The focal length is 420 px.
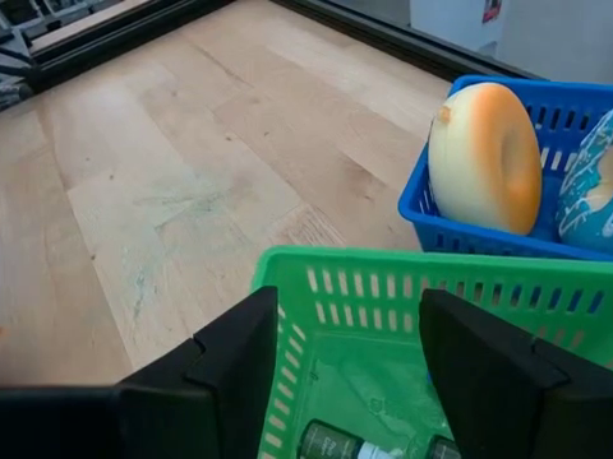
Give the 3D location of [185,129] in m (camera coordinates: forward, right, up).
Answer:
(0.365, -0.107, 0.089)

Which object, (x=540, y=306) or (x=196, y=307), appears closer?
(x=540, y=306)

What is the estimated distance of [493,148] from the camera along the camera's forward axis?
0.588 ft

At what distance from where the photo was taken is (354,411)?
183 millimetres

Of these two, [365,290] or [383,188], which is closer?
[365,290]

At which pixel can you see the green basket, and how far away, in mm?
(474, 269), 156 mm

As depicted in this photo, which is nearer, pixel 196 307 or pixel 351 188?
pixel 196 307

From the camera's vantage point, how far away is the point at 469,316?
8.4 cm

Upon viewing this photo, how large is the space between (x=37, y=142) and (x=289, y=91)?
0.256 meters

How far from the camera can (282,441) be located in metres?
0.175

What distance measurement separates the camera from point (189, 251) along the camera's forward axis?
0.270 m

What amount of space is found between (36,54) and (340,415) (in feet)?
1.846

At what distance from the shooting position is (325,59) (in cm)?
39.5

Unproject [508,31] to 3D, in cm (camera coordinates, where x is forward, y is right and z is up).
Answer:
(192.6, 95.1, 93.4)

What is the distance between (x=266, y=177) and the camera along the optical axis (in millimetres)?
302

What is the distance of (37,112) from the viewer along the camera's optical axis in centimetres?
44.6

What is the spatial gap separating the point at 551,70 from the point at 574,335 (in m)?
1.871

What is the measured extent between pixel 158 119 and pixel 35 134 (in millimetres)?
141
